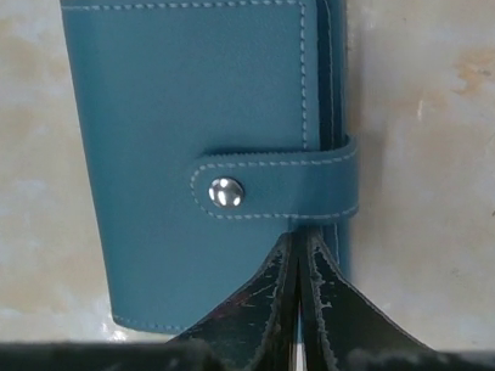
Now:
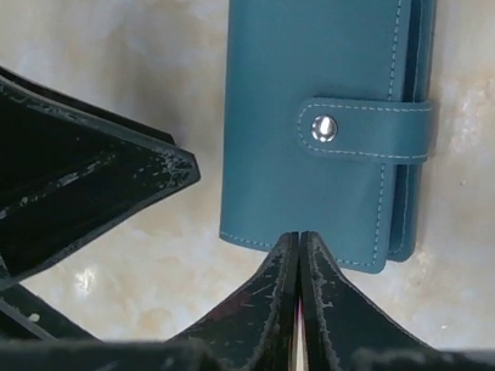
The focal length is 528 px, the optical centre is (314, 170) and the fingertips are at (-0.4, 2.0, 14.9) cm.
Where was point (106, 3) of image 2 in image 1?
out of view
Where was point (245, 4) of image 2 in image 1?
[88, 33]
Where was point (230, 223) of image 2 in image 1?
[123, 305]
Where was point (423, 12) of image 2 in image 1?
[333, 26]
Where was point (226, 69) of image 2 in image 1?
[80, 120]
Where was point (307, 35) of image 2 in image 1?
[183, 72]
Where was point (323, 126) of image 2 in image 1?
[224, 191]
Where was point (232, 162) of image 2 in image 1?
[113, 235]
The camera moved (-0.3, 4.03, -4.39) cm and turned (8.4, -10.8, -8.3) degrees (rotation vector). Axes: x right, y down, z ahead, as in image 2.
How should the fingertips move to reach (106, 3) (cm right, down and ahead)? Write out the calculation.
Match in image 1: out of view, so can't triangulate
Estimated depth ≈ 24.8 cm
Right of the camera = (x − centre x) × depth / focal length = (106 − 314) × 24.8 / 528 = -9.8 cm
Down from the camera = (y − centre y) × depth / focal length = (3 − 170) × 24.8 / 528 = -7.8 cm
From the fingertips = (right, down, depth) − fingertips = (-9.8, -7.8, 24.8) − (-0.4, 2.0, 14.9) = (-9.4, -9.8, 9.9) cm
Between the fingers? no
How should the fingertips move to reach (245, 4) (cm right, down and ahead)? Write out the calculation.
Match in image 1: (88, 33)
Lens distortion: small
With the camera's turn undone = (88, 33) rotated by (-8.4, 10.8, 8.3) degrees = (217, 97)
Disparity in y = 97 − 4 = 93 px
Pixels from centre = 97 − 170 = -73 px
Depth = (focal length × move down − pixels from centre × move ahead) / disparity = (528 × 4.03 − (-73) × (-4.39)) / 93 = (2127.84 − 320.47) / 93 = 1807.37 / 93 = 19.4 cm
Right of the camera = (x − centre x) × depth / focal length = (245 − 314) × 19.4 / 528 = -2.5 cm
Down from the camera = (y − centre y) × depth / focal length = (4 − 170) × 19.4 / 528 = -6.1 cm
From the fingertips = (right, down, depth) − fingertips = (-2.5, -6.1, 19.4) − (-0.4, 2.0, 14.9) = (-2.1, -8.1, 4.5) cm
Between the fingers? no
